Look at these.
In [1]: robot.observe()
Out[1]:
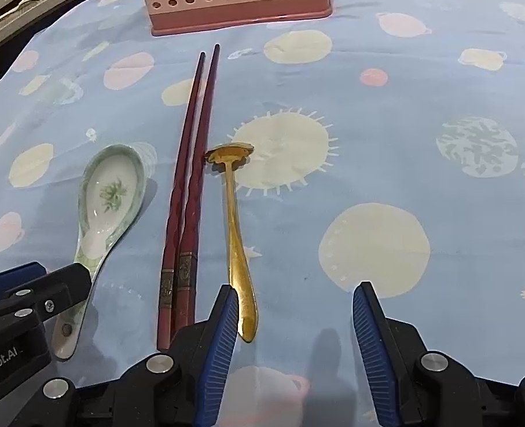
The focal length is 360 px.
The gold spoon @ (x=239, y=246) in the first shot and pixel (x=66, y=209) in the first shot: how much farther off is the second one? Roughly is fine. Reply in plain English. Compared with the gold spoon @ (x=239, y=246) in the first shot, pixel (x=66, y=209) in the first shot is farther from the lens by 4 cm.
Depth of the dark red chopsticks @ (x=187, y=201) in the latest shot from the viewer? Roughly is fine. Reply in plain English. In camera coordinates, the dark red chopsticks @ (x=187, y=201) in the latest shot has a depth of 19 cm.
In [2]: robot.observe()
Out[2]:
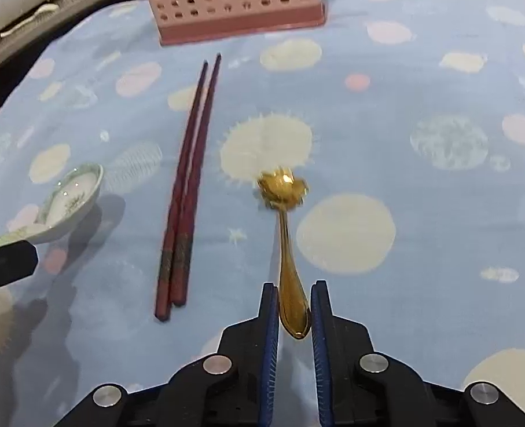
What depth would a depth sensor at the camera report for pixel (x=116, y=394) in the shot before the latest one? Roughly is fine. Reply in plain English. The camera is separated from pixel (x=116, y=394) in the shot before the latest one by 7 cm.
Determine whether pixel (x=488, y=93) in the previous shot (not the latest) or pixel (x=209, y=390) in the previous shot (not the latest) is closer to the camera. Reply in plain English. Looking at pixel (x=488, y=93) in the previous shot (not the latest) and pixel (x=209, y=390) in the previous shot (not the latest), what sits nearer the lens is pixel (x=209, y=390) in the previous shot (not the latest).
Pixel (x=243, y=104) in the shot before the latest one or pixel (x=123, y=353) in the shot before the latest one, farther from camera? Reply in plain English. Comparing how far pixel (x=243, y=104) in the shot before the latest one and pixel (x=123, y=353) in the shot before the latest one are from the camera, the farther is pixel (x=243, y=104) in the shot before the latest one.
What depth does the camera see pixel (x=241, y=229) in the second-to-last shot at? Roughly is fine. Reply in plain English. In camera coordinates, pixel (x=241, y=229) in the second-to-last shot has a depth of 18 cm.
